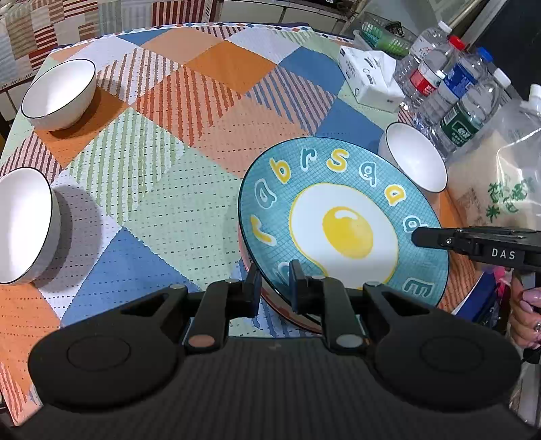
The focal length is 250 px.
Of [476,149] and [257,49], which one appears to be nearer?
[476,149]

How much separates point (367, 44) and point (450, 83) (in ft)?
0.731

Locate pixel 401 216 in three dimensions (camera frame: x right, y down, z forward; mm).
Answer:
(130, 8, 233)

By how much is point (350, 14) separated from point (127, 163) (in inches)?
50.43

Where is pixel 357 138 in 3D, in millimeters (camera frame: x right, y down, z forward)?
(132, -111, 371)

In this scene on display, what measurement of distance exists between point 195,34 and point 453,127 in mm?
517

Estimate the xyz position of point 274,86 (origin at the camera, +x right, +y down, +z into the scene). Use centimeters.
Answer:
(0.2, -19.8, 37.5)

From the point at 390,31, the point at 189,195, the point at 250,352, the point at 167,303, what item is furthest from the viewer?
the point at 390,31

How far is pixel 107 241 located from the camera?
0.215m

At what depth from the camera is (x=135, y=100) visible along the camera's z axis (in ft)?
0.969

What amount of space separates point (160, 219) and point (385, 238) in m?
0.223

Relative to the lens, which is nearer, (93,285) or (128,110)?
(93,285)

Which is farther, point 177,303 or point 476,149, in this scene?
point 476,149

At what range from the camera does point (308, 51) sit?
1.505 feet

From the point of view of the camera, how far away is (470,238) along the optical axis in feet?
0.506

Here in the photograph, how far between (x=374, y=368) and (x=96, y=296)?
0.245 meters

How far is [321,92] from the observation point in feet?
1.310

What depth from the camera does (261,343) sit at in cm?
6.1

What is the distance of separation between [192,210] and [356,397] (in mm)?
241

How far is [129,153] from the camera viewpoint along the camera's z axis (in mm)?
262

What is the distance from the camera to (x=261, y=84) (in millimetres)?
369

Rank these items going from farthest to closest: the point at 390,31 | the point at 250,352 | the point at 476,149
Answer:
the point at 390,31
the point at 476,149
the point at 250,352

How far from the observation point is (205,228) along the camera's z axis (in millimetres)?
251
